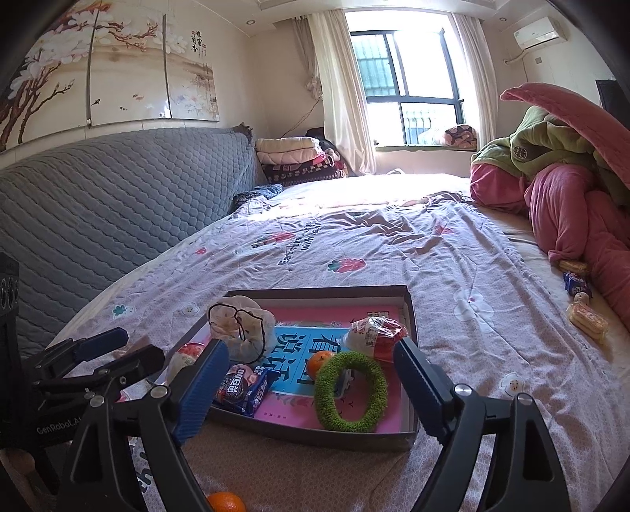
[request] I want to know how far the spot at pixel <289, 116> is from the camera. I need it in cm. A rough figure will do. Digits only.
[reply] 232
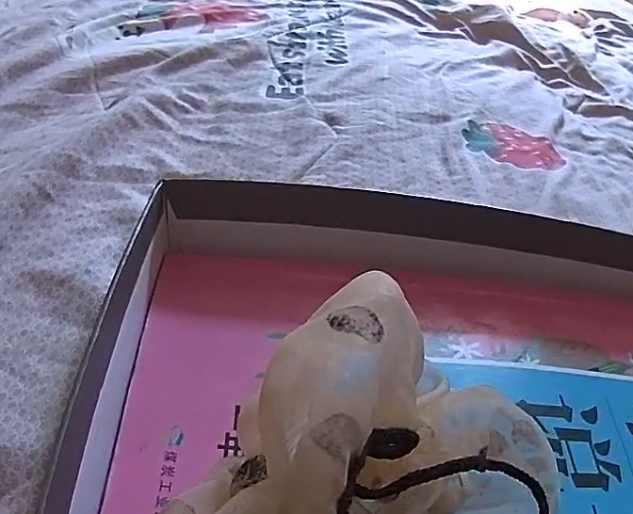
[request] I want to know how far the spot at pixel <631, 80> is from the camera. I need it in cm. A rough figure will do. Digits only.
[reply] 54
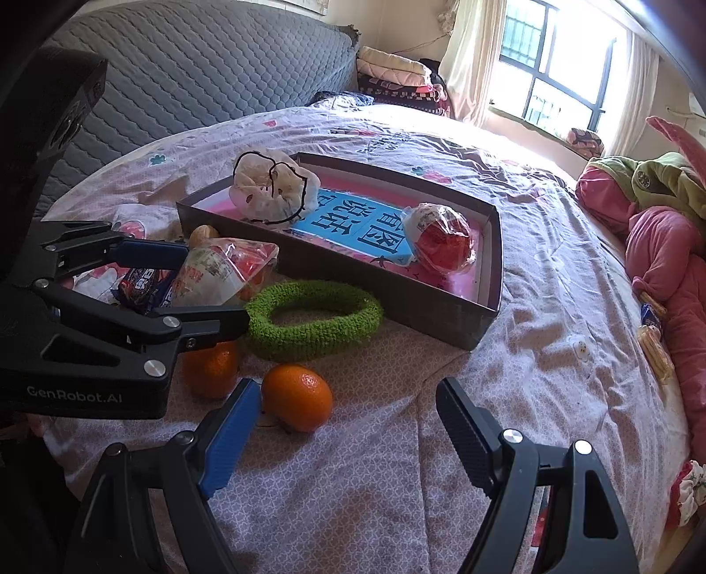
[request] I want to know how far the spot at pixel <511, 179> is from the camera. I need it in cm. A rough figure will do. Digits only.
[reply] 52
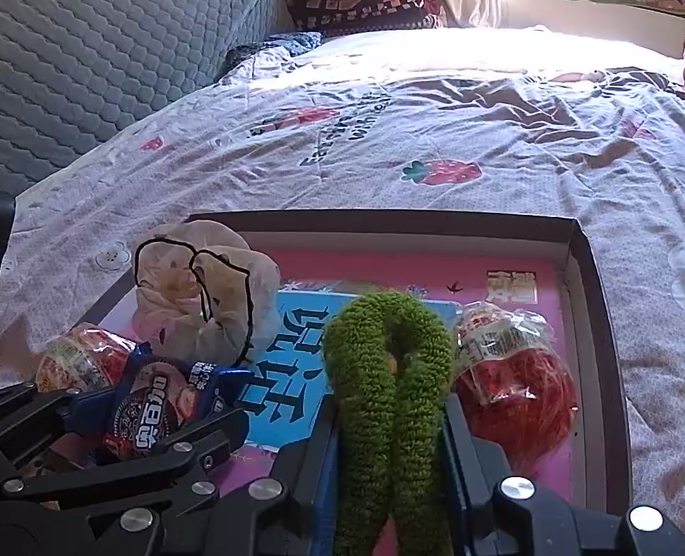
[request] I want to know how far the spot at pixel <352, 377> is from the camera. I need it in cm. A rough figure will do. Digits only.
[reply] 11
